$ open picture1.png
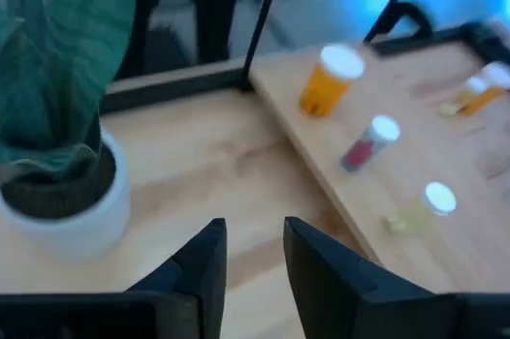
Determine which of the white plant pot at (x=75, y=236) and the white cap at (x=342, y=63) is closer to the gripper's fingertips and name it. the white plant pot
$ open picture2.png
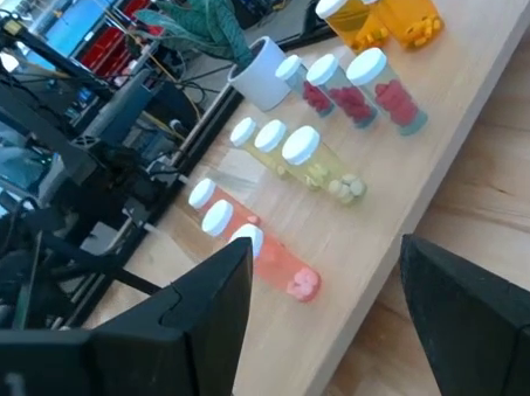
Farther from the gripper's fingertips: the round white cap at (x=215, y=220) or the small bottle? the round white cap
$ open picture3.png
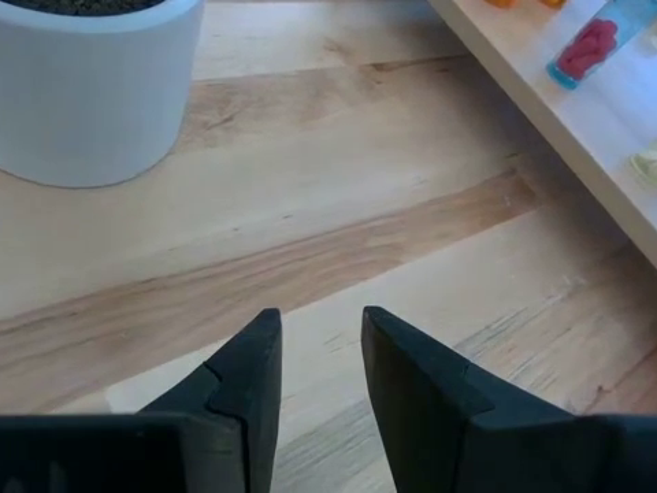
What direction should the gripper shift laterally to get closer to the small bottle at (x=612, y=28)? right
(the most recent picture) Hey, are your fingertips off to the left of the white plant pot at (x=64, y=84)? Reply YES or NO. NO
